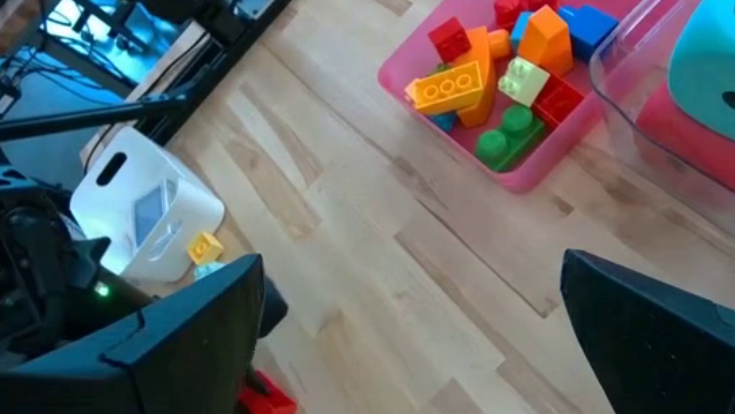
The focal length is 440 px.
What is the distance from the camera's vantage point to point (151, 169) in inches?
23.93

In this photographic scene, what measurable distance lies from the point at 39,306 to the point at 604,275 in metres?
0.315

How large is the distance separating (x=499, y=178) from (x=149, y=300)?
30.2 centimetres

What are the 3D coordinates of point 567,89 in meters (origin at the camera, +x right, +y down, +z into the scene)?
(0.170, -0.100, 0.366)

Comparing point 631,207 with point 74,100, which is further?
point 74,100

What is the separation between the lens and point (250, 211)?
55.5 cm

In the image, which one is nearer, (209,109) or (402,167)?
(402,167)

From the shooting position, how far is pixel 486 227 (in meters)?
0.401

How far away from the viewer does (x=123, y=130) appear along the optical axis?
61.2 cm

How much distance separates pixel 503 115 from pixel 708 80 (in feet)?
0.566

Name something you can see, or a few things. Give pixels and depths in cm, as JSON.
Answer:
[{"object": "red die", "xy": [701, 144], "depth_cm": 27.1}, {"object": "pink tray", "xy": [540, 165], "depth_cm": 36.5}]

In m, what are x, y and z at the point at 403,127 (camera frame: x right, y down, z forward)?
(0.041, -0.088, 0.485)

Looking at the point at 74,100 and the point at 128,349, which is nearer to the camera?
the point at 128,349

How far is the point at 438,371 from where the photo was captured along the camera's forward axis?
0.377 meters

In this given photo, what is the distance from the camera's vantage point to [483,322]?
1.226 ft

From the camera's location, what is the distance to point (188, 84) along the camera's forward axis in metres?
0.677

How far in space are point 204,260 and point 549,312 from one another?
15.43 inches

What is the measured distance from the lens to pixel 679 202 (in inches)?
13.07
